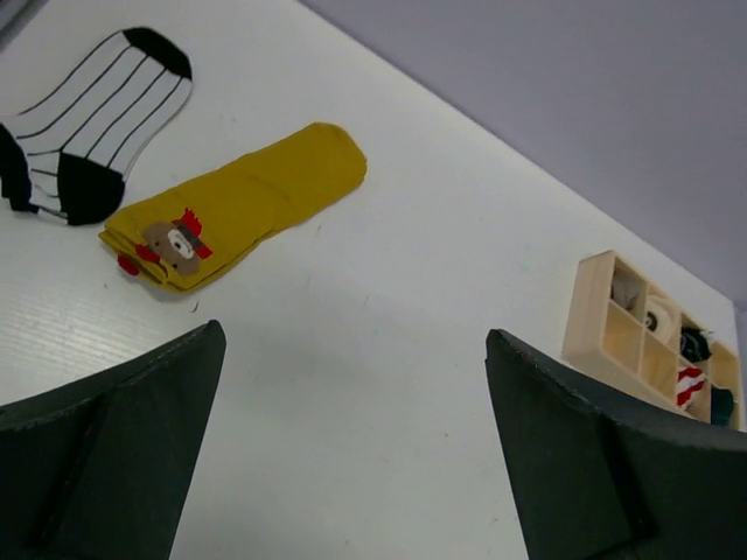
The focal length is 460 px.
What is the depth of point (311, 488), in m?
0.39
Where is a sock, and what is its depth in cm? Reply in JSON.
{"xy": [184, 236], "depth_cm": 39.0}
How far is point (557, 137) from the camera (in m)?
0.62
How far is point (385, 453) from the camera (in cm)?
43.6
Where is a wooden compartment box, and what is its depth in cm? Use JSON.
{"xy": [611, 344], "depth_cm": 60.3}
